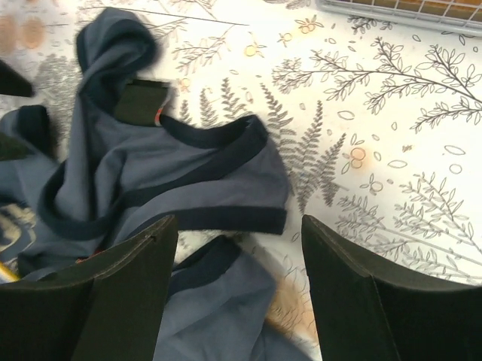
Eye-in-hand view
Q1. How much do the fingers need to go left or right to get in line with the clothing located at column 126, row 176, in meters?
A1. 0.091 to the left

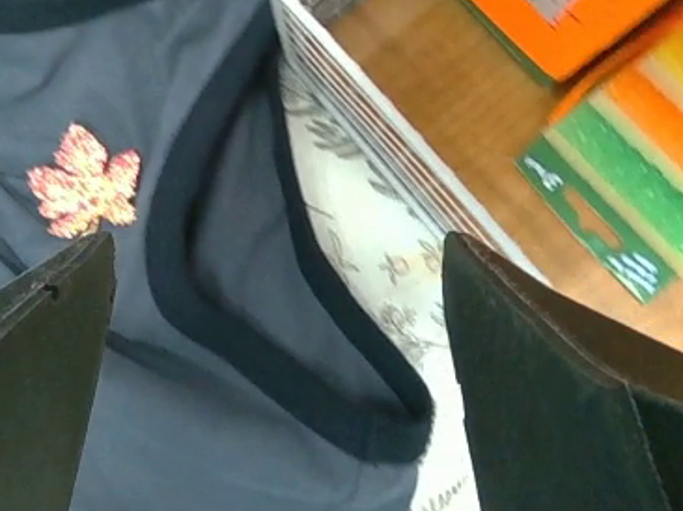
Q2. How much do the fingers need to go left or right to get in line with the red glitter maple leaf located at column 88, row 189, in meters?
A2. 0.073 to the left

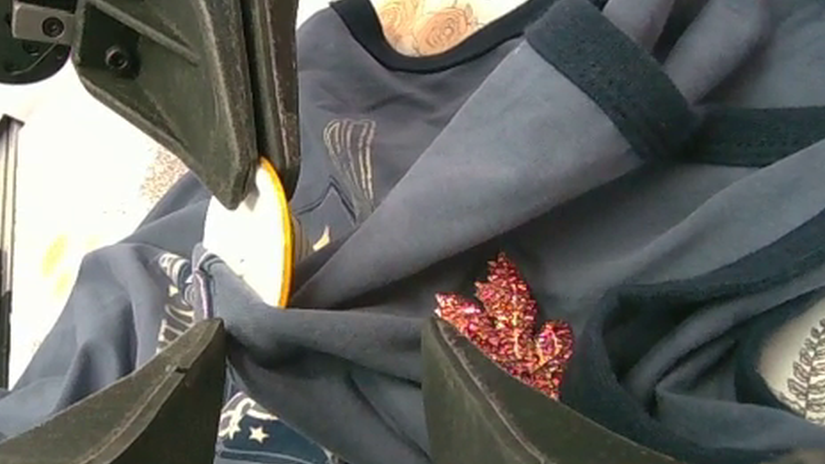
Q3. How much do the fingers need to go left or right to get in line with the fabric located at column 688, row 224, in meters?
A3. 0.088 to the right

